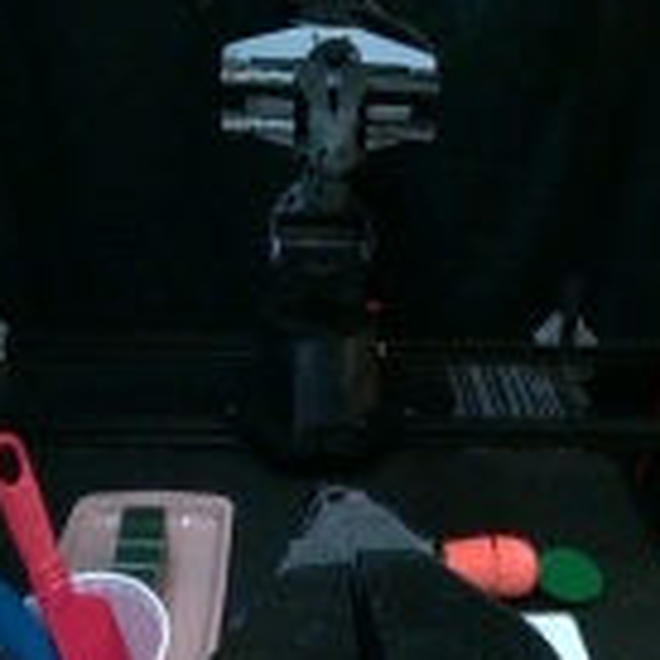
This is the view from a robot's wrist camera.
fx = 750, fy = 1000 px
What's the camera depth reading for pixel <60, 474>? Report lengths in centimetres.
73.9 centimetres

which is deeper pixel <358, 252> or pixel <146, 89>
Pixel <146, 89>

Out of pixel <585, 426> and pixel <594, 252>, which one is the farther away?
Pixel <594, 252>

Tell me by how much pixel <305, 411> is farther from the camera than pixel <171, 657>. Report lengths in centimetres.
21.9 centimetres

